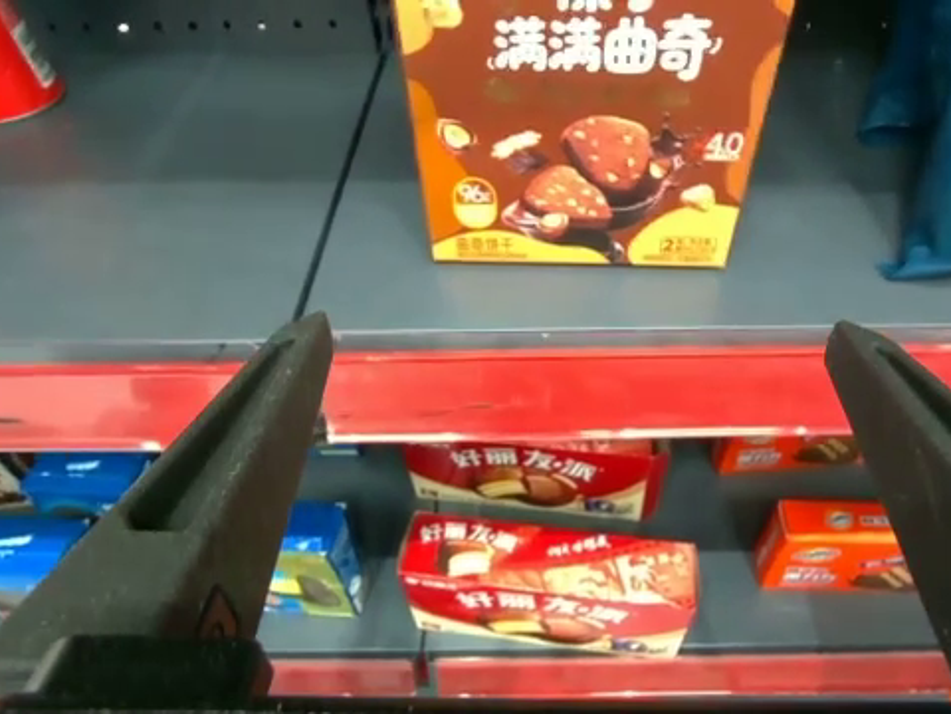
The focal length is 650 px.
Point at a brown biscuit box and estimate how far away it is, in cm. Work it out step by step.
Location: (587, 100)
Endpoints: (415, 133), (757, 133)
Apparent span = 757 - 415 = 342 px
Real span: about 13.2 cm
Depth = focal length * real span / apparent span = 650 * 13.2 / 342 = 25.1 cm
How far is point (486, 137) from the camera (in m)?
0.25
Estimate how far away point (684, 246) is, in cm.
28.7
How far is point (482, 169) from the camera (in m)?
0.26
